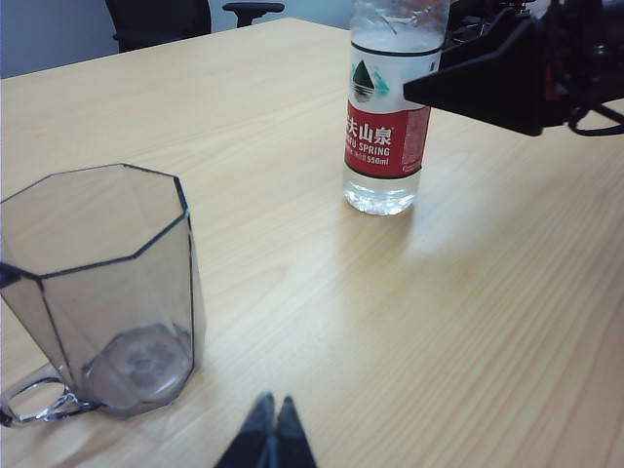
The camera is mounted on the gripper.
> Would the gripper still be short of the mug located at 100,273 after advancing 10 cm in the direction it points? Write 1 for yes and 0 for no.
0
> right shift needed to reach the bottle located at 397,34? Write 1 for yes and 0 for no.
1
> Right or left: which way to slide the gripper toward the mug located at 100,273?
left
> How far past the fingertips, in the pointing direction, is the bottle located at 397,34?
23.6 cm
